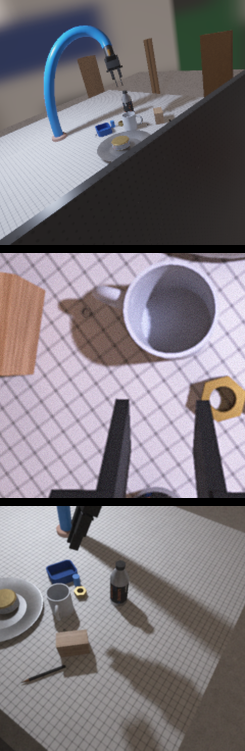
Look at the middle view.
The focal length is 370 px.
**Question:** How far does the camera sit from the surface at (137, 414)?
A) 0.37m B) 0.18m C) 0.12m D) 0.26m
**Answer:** A

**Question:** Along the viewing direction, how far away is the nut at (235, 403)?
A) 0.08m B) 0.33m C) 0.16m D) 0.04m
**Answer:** B

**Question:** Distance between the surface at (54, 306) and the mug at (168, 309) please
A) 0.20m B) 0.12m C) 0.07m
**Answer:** B

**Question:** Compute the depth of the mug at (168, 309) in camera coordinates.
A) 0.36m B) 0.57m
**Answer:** A

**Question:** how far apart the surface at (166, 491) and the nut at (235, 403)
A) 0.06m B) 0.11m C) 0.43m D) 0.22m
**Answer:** B

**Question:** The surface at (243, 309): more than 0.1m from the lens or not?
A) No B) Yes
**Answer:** B

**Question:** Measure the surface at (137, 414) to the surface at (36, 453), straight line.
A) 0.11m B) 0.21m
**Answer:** A

